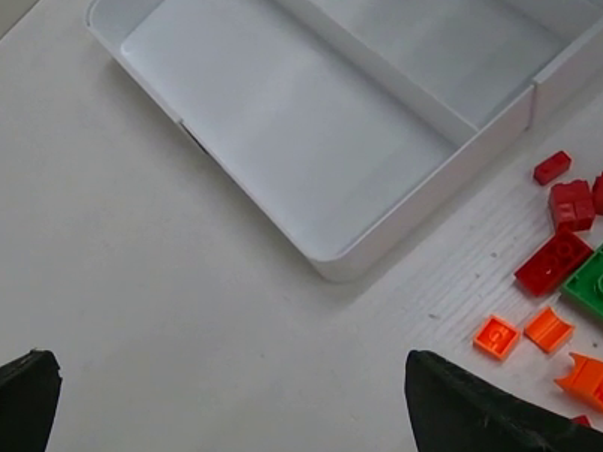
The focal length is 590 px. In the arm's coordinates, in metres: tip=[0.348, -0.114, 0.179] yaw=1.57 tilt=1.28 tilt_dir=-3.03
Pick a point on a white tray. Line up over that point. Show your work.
White tray: at (353, 71)
Where the gripper would land: (360, 441)
Error right in the picture ≈ 0.017 m
Error up in the picture ≈ 0.215 m
Picture right, in the arm's axes = (cos(yaw), sin(yaw)) = (cos(1.57), sin(1.57)) = (0.001, 1.000)
Picture up, in the arm's axes = (-sin(yaw), cos(yaw)) = (-1.000, 0.001)
Move = error right × picture right + error up × picture up = 0.017 × (0.001, 1.000) + 0.215 × (-1.000, 0.001) = (-0.215, 0.017) m
Target = tip + move = (0.348, -0.114) + (-0.215, 0.017) = (0.133, -0.097) m
Length of the move = √((-0.215)² + 0.017²) = 0.216 m
Lined up already (within 0.02 m)? 0.216 ≥ 0.02, so no
